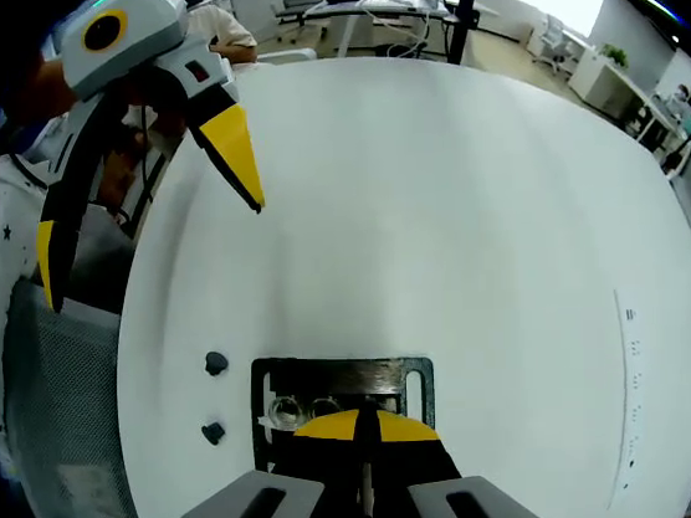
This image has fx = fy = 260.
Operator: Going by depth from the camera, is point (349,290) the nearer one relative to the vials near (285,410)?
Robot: nope
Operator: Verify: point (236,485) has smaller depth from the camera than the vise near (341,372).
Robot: yep
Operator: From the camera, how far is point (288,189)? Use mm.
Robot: Approximately 257 mm.
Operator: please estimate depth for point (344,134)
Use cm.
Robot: Point (344,134) sits about 28.7 cm away.
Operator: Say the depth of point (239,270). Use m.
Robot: Somewhere near 0.224 m.
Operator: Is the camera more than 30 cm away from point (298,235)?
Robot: nope
